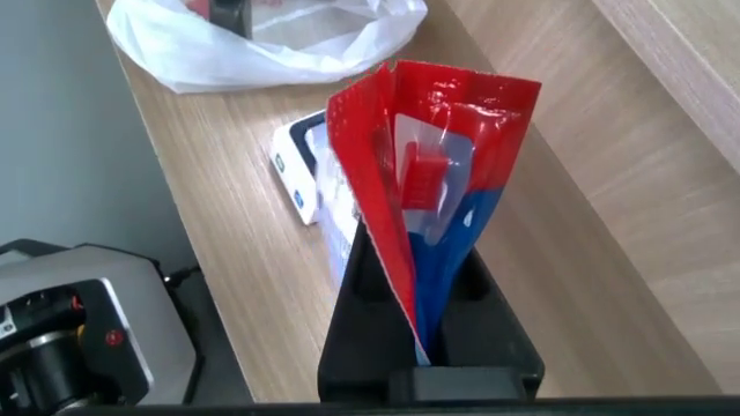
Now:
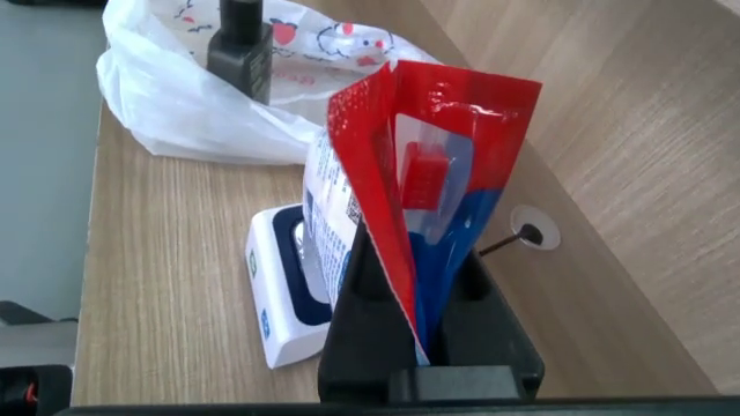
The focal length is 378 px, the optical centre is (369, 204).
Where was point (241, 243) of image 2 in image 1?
[264, 150]
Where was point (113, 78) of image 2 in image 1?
[129, 32]
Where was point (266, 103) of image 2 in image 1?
[254, 37]
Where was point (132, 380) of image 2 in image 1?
[226, 243]
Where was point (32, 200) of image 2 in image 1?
[15, 136]
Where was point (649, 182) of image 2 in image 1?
[551, 60]
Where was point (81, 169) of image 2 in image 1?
[48, 98]
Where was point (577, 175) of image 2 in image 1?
[504, 57]
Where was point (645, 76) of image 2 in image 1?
out of view
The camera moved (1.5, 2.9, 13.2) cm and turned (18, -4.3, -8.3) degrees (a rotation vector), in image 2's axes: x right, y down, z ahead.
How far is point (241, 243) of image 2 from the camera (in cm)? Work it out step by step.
Same point in image 1: (264, 150)
Lens distortion: small
With the camera's turn undone = (264, 150) rotated by (-18, 4.3, 8.3) degrees = (294, 257)
Shift in x = 294 − 241 = 53 px
Pixels from centre = 294 − 369 = -75 px
Depth = (focal length × move right − pixels from centre × move ahead) ÷ shift = (378 × 1.5 − (-75) × 13.2) ÷ 53 = (567 − (-990)) ÷ 53 = 1557 ÷ 53 = 29.4 cm
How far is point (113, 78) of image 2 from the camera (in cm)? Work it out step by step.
Same point in image 1: (129, 32)
Lens distortion: small
With the camera's turn undone = (129, 32) rotated by (-18, 4.3, 8.3) degrees = (202, 139)
Shift in x = 202 − 113 = 89 px
Pixels from centre = 202 − 369 = -167 px
Depth = (focal length × move right − pixels from centre × move ahead) ÷ shift = (378 × 1.5 − (-167) × 13.2) ÷ 89 = (567 − (-2204.4)) ÷ 89 = 2771.4 ÷ 89 = 31.1 cm
